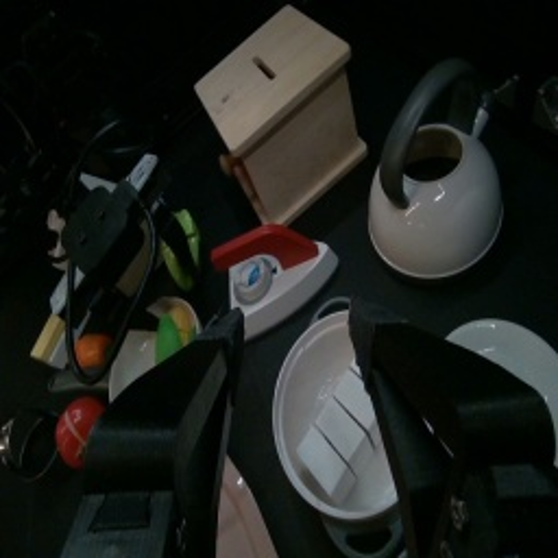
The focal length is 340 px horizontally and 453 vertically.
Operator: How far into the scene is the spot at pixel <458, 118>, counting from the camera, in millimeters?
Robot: about 355 millimeters
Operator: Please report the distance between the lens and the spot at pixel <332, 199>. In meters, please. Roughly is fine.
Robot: about 0.46 meters
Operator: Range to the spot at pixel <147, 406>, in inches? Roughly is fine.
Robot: about 3 inches
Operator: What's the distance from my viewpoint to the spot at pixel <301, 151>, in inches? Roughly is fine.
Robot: about 17 inches
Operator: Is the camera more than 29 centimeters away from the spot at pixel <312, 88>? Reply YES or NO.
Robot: YES
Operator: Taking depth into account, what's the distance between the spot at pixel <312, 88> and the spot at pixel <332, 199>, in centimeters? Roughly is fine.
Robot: about 11 centimeters
